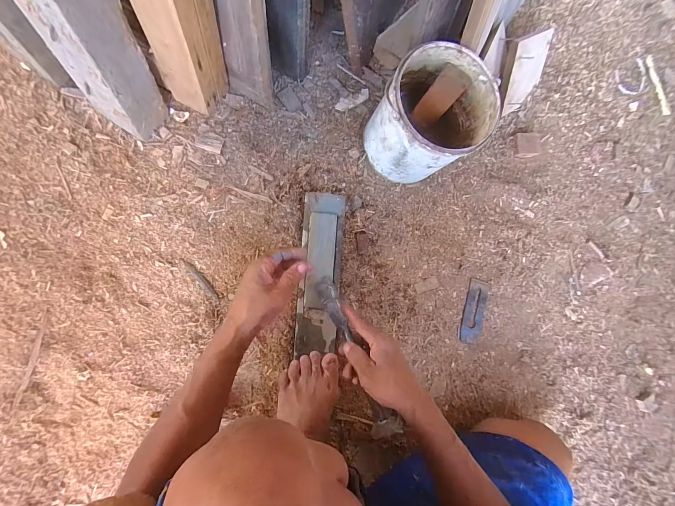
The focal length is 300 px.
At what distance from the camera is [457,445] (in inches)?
14.62

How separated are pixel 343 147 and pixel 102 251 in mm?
501

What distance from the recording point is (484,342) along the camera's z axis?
652 mm

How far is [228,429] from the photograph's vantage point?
8.73 inches

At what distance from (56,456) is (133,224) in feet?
1.37

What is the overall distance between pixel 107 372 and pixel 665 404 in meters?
1.18

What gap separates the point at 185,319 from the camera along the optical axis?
0.57 meters

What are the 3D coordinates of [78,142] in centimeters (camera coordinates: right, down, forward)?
(-47.9, -20.5, 55.9)

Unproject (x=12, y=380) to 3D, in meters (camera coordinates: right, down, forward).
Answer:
(-0.563, 0.222, 0.524)

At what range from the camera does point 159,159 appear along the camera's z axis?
577 millimetres

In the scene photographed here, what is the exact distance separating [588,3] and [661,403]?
941 millimetres

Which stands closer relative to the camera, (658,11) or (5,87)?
(5,87)

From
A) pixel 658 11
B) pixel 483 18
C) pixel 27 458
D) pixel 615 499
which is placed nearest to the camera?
pixel 483 18

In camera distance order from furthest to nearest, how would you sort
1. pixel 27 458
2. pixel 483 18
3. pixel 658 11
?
pixel 658 11
pixel 27 458
pixel 483 18

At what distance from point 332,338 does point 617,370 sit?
0.65m

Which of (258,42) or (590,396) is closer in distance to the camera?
(258,42)

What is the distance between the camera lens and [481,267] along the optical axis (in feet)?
2.17

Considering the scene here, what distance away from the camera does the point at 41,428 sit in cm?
52.1

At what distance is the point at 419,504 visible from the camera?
439 millimetres

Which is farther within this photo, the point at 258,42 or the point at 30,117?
the point at 30,117

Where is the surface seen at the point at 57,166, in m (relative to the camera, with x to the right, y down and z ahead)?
(-0.513, -0.159, 0.554)

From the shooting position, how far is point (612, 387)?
679mm

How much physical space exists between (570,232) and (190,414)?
2.708ft
